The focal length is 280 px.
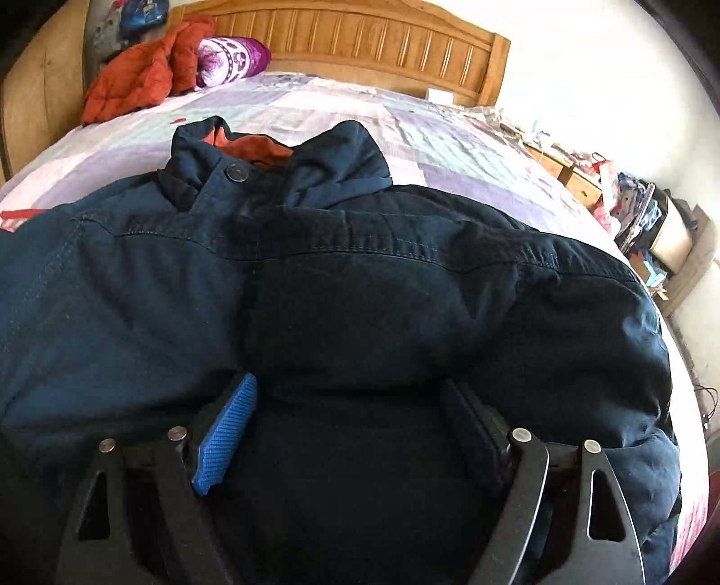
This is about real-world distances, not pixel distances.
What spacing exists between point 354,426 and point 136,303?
104 millimetres

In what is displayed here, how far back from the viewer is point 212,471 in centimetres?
6.2

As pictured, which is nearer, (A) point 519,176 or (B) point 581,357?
(B) point 581,357

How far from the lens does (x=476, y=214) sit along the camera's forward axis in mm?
196

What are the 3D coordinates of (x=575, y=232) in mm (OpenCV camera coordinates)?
(407, -130, 375)

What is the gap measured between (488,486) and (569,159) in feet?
6.420

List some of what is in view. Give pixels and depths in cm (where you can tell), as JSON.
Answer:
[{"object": "bed", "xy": [450, 134], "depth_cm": 59.9}, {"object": "navy jacket", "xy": [314, 279], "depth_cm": 11.0}, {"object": "wooden headboard", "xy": [360, 32]}]

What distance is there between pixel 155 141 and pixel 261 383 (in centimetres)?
50.4

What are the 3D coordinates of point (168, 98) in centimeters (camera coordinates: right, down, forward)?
(-69.1, -76.7, 64.4)

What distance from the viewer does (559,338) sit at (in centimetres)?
9.9

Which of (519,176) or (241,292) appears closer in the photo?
(241,292)

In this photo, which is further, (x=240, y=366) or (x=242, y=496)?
(x=240, y=366)

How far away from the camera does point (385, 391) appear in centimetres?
10.8

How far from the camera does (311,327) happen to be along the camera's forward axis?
0.347ft

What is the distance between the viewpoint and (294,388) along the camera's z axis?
10.6 centimetres

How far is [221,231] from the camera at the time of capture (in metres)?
0.119

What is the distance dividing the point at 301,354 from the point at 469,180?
1.270 feet

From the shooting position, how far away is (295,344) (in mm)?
105
